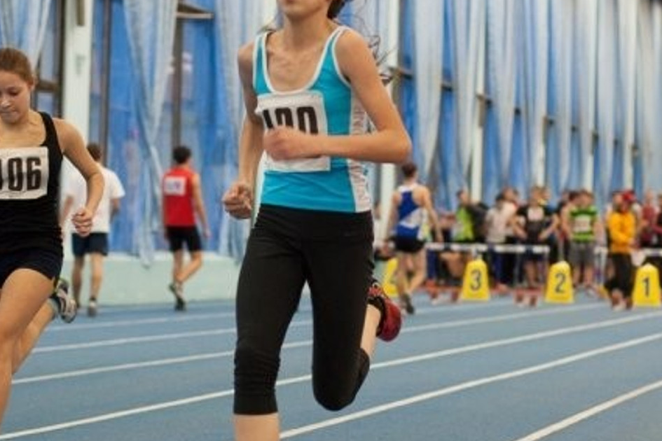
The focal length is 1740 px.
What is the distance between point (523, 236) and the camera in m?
27.8

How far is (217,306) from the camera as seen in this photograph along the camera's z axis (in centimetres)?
2001

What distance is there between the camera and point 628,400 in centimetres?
1007

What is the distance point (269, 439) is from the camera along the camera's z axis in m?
4.67

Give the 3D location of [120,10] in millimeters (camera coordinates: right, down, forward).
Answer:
(-2465, -2469, 20406)

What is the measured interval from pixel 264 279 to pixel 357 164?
0.41 meters

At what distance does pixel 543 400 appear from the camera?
10.0 meters

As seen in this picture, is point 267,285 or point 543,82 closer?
point 267,285

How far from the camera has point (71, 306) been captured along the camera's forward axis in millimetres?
7241

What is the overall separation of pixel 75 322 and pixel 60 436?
837cm

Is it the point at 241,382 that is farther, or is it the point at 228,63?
the point at 228,63

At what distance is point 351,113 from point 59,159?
7.33 ft

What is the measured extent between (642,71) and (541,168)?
10.4 meters

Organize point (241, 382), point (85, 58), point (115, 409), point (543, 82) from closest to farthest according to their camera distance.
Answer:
1. point (241, 382)
2. point (115, 409)
3. point (85, 58)
4. point (543, 82)

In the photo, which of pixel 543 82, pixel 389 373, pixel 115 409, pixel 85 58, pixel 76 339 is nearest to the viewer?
pixel 115 409

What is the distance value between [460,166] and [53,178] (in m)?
24.1

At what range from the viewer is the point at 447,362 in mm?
12554

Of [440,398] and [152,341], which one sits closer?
[440,398]

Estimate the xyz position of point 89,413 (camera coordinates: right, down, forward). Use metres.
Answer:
(-1.21, 0.97, 8.70)

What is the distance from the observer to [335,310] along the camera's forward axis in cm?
479

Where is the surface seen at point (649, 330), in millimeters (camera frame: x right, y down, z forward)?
(3254, 1119, 17688)

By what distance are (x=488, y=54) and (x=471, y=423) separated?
24.4 meters

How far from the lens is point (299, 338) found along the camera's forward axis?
1484 cm
